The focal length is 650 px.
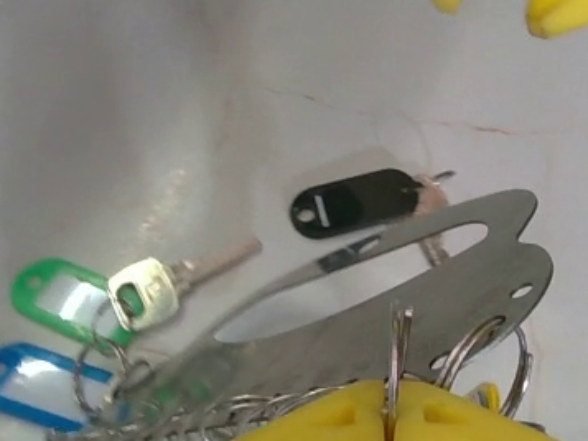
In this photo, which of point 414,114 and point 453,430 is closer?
point 453,430

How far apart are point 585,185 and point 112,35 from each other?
0.707ft

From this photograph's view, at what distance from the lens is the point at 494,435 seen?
0.241 ft

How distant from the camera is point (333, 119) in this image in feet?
0.872

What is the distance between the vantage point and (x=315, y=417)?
8.2 cm

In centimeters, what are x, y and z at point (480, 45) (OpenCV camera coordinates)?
(8.4, -7.9, 28.1)

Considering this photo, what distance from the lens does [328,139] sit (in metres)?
0.260

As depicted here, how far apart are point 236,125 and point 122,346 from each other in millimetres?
97

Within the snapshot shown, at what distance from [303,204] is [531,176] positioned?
89mm

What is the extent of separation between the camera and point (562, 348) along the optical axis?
0.682ft

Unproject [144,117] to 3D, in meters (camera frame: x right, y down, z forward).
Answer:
(-0.061, -0.043, 0.274)

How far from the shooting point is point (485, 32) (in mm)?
285

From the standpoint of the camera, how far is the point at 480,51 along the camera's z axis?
27.9 cm

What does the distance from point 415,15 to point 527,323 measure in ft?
0.510

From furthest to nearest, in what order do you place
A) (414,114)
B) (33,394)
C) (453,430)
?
(414,114) > (33,394) > (453,430)

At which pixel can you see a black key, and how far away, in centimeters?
(351, 208), 24.0 centimeters

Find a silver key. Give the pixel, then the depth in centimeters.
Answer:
(167, 282), 23.4 centimeters

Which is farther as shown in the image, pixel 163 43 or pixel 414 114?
pixel 163 43

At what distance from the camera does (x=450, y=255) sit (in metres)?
0.228

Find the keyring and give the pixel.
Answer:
[396,366]
